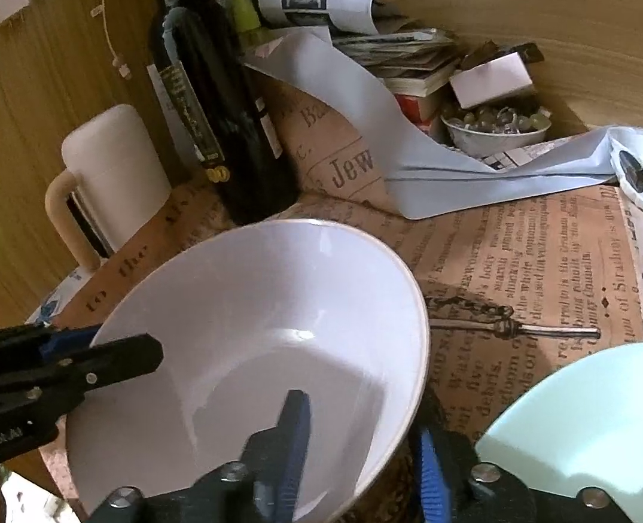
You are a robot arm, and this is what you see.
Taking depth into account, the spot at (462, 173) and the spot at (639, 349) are 22 centimeters apart.
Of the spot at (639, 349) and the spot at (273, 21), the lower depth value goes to the spot at (639, 349).
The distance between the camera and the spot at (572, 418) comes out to 10 centimeters.
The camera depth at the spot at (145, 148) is 30 centimeters.
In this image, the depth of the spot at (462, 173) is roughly 29 centimeters.
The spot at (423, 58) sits 28 centimeters from the camera.
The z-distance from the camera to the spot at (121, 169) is 28 centimeters.
